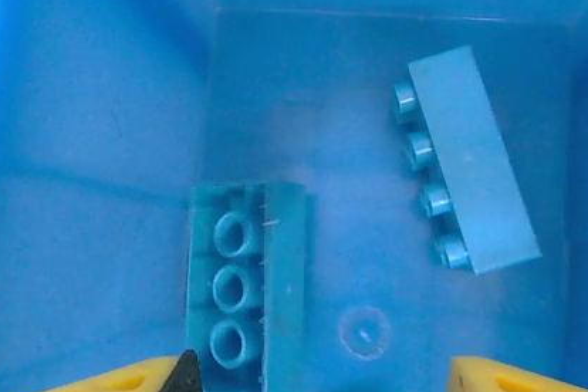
Q1. To bring the studs-up blue brick near 472,205 and the gripper together by moving only the studs-up blue brick near 472,205, which way should it go in the camera view: right or left?
A) left
B) right
A1. A

Q2. Were the studs-up blue brick near 472,205 exchanged with an item placed at the very middle of the picture, in which direction, right or left, would the item be carried?
A) left
B) right
A2. B

